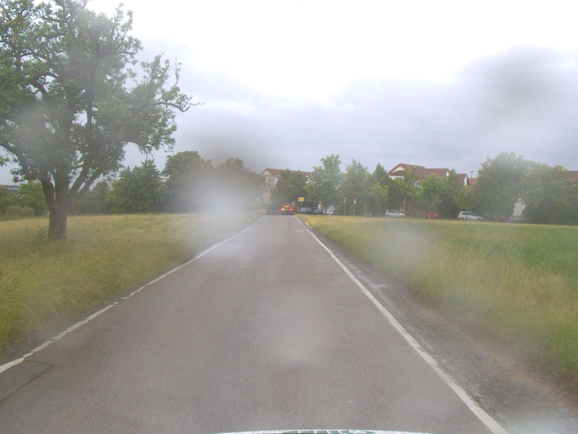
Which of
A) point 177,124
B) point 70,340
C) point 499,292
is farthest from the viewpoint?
point 177,124

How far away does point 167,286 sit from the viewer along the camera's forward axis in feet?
36.6

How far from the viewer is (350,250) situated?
20.7 metres

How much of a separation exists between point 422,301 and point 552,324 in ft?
12.8

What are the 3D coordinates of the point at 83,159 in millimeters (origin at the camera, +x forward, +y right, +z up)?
(19475, -6801, 1828)

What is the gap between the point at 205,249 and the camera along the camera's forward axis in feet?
69.3

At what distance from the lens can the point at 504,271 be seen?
35.4 feet

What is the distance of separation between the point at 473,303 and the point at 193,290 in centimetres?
497

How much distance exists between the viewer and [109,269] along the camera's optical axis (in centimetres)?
1063

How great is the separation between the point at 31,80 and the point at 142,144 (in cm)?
436

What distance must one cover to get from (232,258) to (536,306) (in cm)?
1077

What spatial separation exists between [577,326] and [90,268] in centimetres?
780

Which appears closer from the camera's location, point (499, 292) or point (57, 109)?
point (499, 292)

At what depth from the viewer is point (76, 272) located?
9.93 metres

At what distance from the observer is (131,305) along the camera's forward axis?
9.15 m

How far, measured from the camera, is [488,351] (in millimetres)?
6444

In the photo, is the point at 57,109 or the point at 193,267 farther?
the point at 57,109

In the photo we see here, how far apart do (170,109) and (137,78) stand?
69.8 inches

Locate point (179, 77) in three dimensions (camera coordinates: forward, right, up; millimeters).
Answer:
(17615, -3302, 4013)

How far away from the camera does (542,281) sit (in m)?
9.38

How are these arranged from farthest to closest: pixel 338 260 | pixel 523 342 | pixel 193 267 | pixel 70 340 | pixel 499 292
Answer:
pixel 338 260
pixel 193 267
pixel 499 292
pixel 70 340
pixel 523 342

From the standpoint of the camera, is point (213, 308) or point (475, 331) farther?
point (213, 308)

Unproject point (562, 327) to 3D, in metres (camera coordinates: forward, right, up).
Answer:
(5.93, 2.80, -1.08)
